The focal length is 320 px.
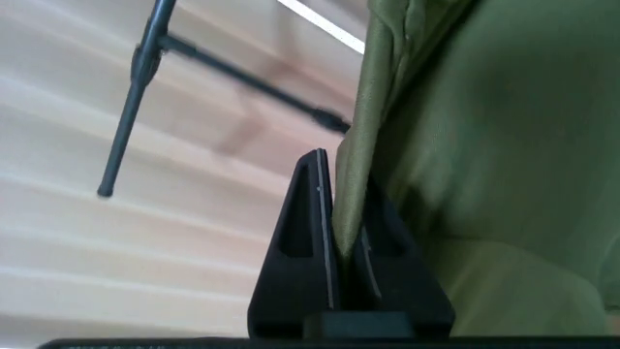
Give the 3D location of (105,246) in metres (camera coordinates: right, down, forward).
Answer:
(-0.592, 0.212, 0.912)

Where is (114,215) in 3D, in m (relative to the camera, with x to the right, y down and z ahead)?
(-0.531, 0.114, 0.861)

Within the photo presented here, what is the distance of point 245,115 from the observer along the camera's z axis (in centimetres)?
80.6

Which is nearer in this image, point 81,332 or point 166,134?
point 166,134

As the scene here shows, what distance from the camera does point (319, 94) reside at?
2.746 feet

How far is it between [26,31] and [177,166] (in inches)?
15.42

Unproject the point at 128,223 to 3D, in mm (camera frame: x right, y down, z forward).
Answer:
(-508, 139, 886)

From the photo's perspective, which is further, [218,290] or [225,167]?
[218,290]

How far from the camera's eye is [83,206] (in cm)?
82.3

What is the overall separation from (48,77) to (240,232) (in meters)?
0.616

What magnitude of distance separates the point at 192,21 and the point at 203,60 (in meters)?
0.279

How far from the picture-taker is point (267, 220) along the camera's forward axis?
100.6 cm

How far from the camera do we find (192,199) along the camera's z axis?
2.913ft

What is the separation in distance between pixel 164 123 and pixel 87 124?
6.36 inches

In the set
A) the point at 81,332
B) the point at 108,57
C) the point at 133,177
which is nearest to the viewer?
the point at 108,57

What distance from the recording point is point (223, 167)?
33.22 inches

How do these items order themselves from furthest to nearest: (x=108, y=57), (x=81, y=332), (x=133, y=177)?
(x=81, y=332), (x=133, y=177), (x=108, y=57)

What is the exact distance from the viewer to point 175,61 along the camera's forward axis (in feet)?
2.207

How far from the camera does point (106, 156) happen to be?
2.518 feet

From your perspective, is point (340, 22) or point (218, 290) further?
point (218, 290)

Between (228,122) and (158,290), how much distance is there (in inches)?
26.23

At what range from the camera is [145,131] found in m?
0.714

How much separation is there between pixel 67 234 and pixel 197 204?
0.358 m
